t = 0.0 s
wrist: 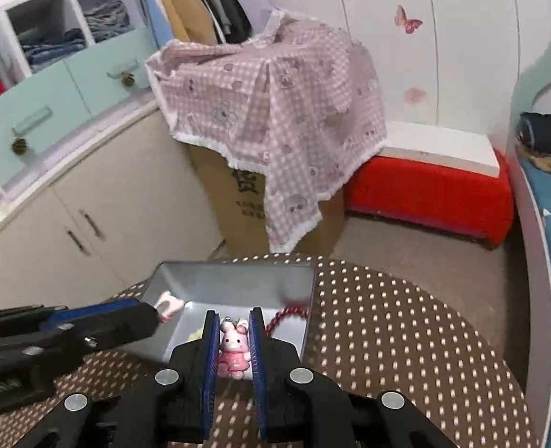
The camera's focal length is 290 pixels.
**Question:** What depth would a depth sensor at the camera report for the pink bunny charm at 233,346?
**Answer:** 11.2cm

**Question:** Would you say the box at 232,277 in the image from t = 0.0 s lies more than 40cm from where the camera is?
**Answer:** no

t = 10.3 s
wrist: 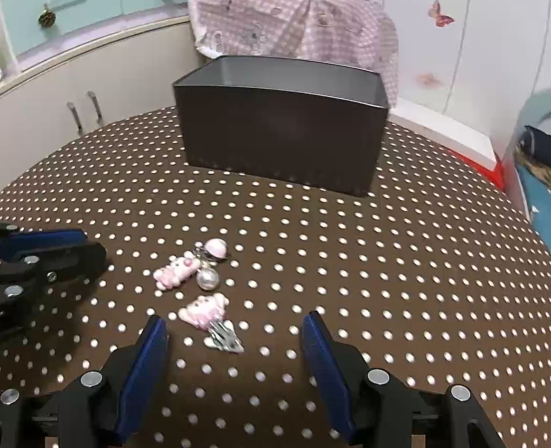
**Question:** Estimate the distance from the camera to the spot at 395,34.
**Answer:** 101.9cm

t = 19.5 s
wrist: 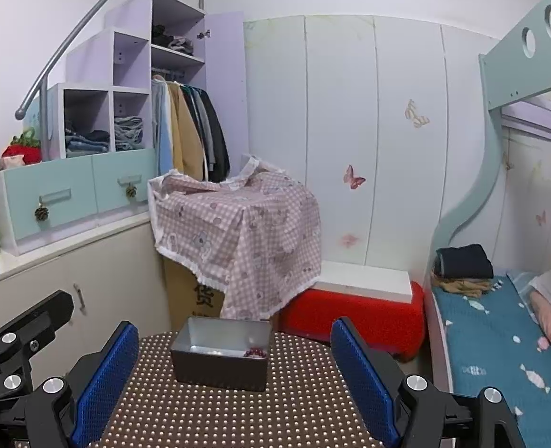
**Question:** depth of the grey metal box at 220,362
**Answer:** 36.9cm

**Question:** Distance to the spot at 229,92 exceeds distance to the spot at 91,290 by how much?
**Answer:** 71.4cm

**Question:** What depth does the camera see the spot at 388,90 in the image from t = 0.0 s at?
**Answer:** 120.4cm

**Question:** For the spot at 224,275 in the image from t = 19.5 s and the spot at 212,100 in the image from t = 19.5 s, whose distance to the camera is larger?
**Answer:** the spot at 212,100 in the image from t = 19.5 s

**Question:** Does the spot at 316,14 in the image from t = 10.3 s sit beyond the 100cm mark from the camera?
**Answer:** no

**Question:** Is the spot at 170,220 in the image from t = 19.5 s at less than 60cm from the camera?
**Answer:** no

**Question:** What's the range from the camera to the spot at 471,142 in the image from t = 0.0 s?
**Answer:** 104.1cm

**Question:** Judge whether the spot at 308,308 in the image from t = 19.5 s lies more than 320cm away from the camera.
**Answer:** no

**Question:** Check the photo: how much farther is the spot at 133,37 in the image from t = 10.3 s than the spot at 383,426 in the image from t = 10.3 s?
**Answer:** 61.9cm

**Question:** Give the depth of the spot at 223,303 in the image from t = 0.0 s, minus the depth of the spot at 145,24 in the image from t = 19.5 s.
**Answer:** -82.0cm

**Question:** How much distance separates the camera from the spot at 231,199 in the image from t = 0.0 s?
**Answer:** 110.8cm

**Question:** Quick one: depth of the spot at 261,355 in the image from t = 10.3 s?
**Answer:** 12.2cm

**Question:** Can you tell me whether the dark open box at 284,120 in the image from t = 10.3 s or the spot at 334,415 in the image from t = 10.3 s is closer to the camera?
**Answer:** the spot at 334,415 in the image from t = 10.3 s

